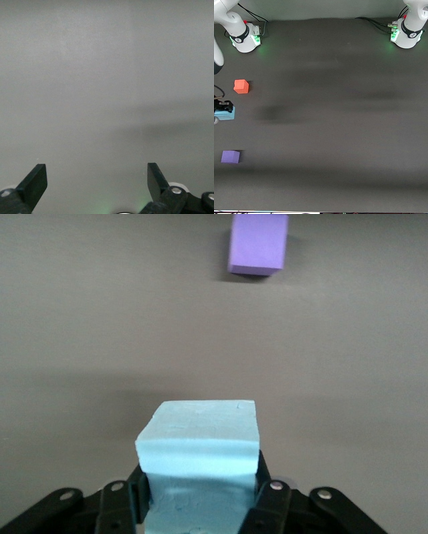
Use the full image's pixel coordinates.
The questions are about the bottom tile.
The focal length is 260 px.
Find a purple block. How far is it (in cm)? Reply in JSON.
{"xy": [257, 244], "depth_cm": 30.7}
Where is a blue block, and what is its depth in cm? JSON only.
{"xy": [198, 440], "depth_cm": 11.7}
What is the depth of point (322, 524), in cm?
9.8
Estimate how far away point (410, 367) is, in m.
0.400
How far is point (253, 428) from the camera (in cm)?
13.0
